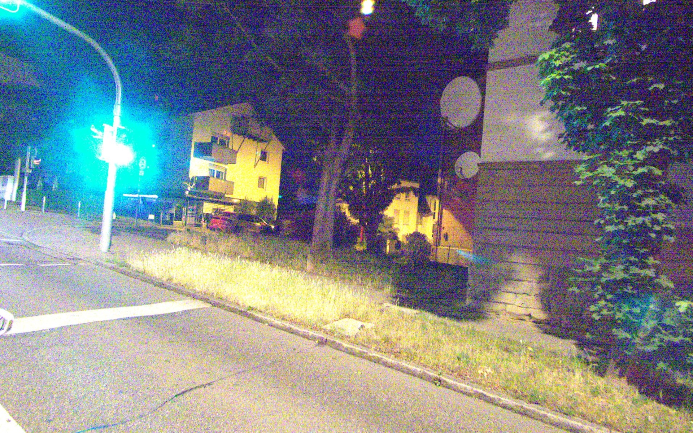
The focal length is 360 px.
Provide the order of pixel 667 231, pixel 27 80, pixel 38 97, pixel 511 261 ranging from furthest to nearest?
pixel 38 97 → pixel 27 80 → pixel 511 261 → pixel 667 231

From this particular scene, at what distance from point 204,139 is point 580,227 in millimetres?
29718

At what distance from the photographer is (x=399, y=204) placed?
41726 millimetres

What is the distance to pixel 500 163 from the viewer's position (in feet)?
23.4

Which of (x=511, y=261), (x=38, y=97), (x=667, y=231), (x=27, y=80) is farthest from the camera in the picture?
(x=38, y=97)

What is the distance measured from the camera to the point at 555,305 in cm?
646

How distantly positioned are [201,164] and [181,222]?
16.9 ft

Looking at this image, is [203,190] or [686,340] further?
[203,190]

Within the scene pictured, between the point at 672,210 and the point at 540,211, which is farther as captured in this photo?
the point at 540,211

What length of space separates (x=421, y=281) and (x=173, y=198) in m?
26.8

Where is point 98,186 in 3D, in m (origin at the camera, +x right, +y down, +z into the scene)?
(-25.50, -3.86, 36.35)

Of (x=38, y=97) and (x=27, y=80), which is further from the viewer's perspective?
(x=38, y=97)

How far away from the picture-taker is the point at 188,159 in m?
29.3

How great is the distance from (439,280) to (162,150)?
95.4ft

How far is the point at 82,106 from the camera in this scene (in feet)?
79.7

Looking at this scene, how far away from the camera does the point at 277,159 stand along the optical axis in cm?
3791

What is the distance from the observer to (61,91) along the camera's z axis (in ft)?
73.3

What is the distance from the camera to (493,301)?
23.0ft

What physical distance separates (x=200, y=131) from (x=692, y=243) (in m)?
31.0

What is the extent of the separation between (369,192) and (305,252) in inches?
519

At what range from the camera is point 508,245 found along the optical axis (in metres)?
7.01

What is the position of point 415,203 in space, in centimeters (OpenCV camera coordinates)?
(809, -257, 4256)

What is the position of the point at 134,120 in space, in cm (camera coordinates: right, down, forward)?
(-2137, -1014, 3558)
